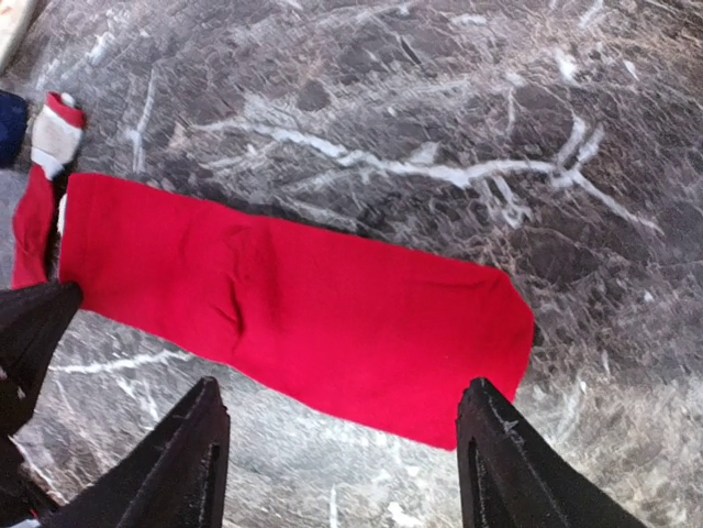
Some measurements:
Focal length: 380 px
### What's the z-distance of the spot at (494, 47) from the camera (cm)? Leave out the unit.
13.3

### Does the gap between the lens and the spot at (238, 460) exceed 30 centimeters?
No.

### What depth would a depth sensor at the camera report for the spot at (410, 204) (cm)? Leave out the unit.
14.9

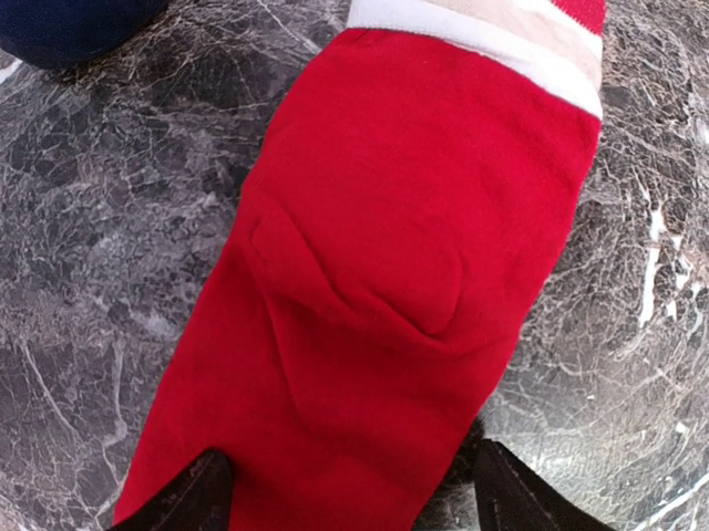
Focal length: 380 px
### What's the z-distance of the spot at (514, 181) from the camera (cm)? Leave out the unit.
8.9

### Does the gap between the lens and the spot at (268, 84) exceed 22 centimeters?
No.

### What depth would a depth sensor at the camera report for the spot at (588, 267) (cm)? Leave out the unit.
9.5

